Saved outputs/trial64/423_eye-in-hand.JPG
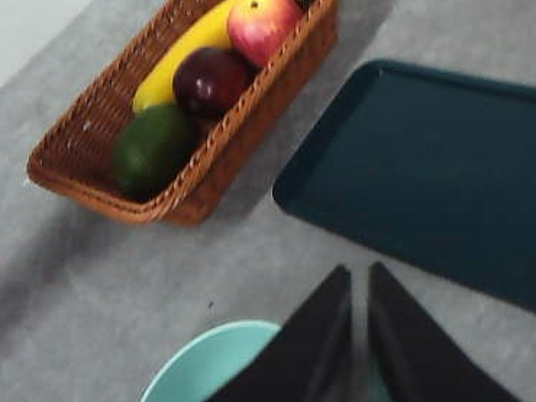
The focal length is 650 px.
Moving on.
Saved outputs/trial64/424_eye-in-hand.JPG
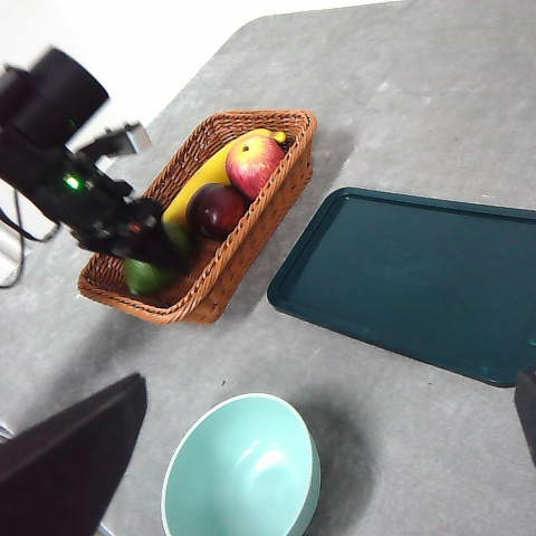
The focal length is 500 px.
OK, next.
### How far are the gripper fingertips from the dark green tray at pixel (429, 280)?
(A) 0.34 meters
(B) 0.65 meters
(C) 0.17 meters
A

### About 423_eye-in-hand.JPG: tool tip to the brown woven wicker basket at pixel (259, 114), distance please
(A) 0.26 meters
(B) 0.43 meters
B

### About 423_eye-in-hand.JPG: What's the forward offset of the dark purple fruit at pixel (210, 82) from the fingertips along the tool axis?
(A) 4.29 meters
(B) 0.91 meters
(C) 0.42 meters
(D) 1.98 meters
C

